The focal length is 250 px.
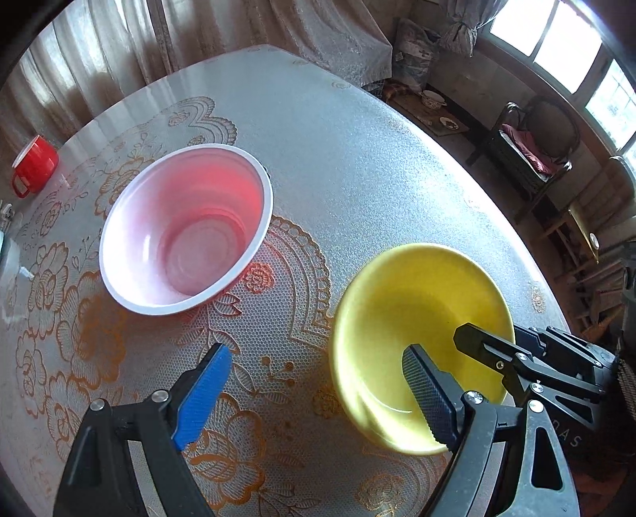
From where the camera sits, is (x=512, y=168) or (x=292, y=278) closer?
(x=292, y=278)

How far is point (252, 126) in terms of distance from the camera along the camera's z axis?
22.1 cm

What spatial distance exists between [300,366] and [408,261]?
9.0 centimetres

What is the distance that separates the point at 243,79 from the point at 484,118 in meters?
2.130

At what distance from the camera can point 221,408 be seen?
0.131 meters

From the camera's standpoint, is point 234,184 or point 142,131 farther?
point 142,131

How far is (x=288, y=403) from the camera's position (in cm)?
13.5

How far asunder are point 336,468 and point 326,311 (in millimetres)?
106

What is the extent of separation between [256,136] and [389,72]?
1812 millimetres

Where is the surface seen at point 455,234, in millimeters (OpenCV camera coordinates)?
(121, -37, 184)

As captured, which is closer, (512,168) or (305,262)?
(305,262)

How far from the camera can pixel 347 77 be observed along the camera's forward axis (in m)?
1.156

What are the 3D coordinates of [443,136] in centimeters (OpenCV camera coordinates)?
(97.9, -107.3, 145.2)

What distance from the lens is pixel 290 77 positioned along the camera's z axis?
27.3 centimetres

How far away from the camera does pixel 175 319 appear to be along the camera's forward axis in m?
0.149

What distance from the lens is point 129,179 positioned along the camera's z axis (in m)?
0.194

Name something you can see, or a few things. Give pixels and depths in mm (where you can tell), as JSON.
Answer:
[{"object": "red mug", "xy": [33, 165]}, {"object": "yellow bowl", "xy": [421, 318], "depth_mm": 153}]

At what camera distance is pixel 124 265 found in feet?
0.386
